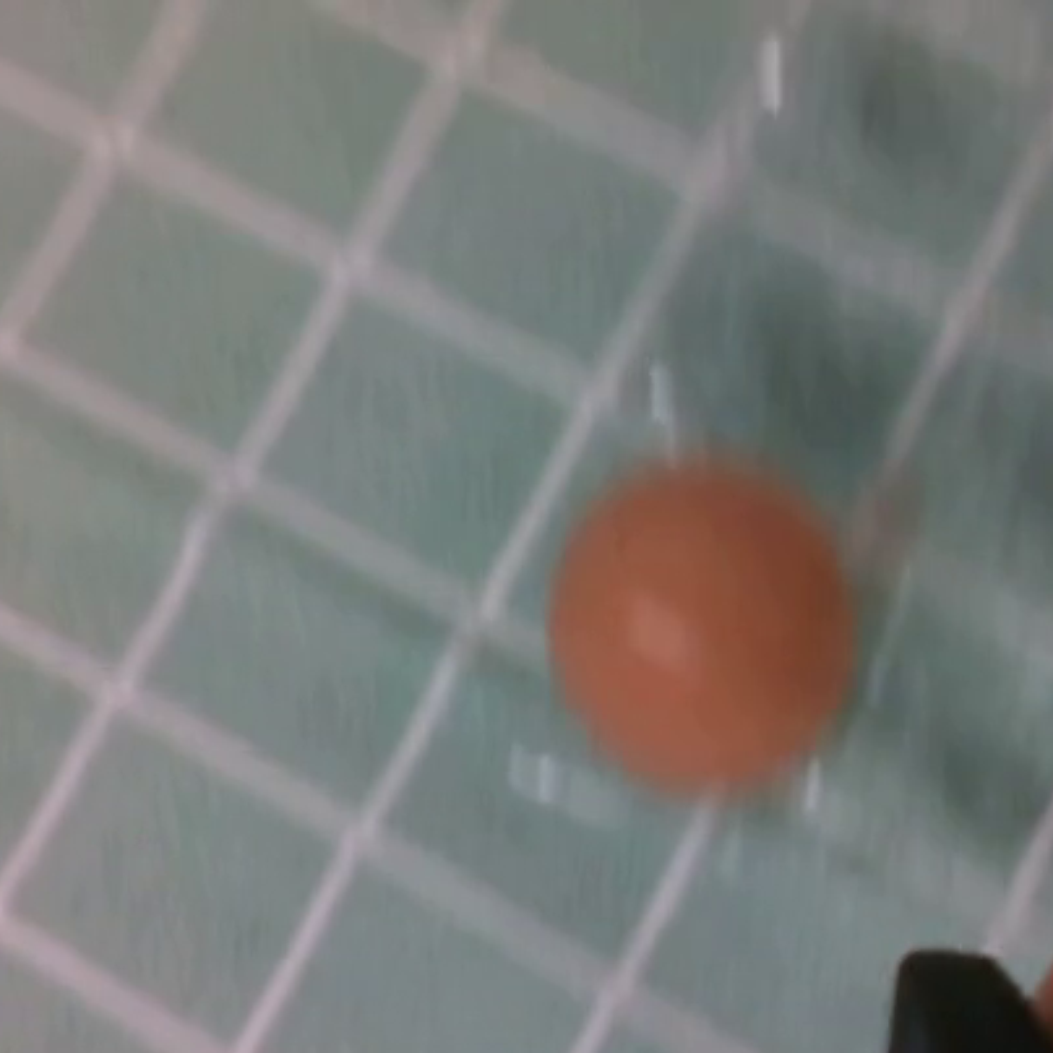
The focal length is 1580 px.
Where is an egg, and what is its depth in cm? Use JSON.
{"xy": [702, 611], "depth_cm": 19.6}
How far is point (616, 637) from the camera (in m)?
0.200
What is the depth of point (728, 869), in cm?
24.6
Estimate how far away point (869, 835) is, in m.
0.244
